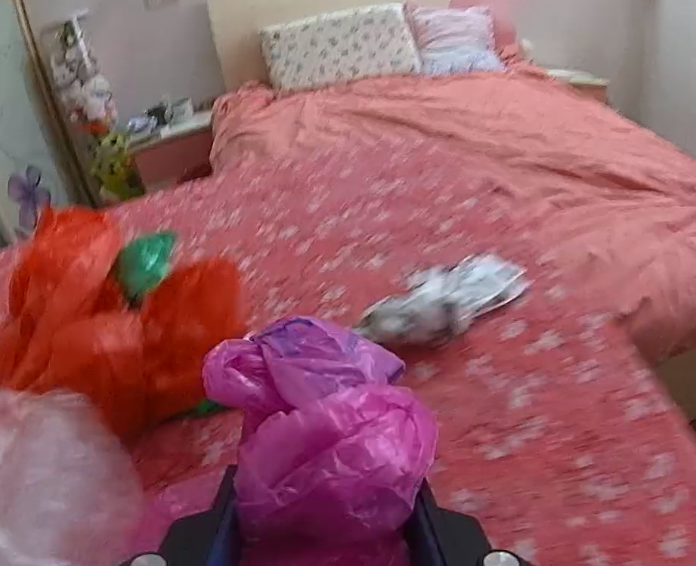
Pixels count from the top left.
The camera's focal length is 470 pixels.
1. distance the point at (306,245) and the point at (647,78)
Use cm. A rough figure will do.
~321 cm.
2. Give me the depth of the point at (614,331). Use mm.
~208 mm.
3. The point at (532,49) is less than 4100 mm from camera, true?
Yes.
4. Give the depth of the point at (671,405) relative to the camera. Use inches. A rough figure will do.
~7 in.
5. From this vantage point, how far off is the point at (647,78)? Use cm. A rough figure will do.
~239 cm.
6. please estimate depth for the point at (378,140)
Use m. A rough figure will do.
~1.27 m.
